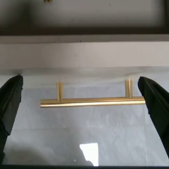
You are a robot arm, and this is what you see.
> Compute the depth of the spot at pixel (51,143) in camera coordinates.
Around 0.650 meters.
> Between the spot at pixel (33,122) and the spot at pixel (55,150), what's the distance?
~0.155 meters
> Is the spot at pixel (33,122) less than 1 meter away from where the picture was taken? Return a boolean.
True
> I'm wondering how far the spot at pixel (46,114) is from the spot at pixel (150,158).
Around 0.496 meters, point to point.
